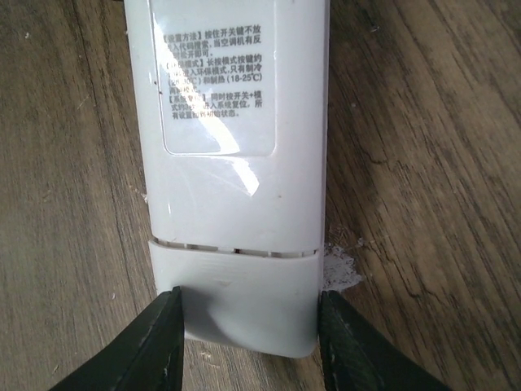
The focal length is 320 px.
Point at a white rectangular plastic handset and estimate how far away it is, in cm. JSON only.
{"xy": [230, 72], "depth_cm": 7.6}
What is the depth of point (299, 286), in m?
0.09
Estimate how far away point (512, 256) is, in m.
0.10
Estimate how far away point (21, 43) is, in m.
0.16
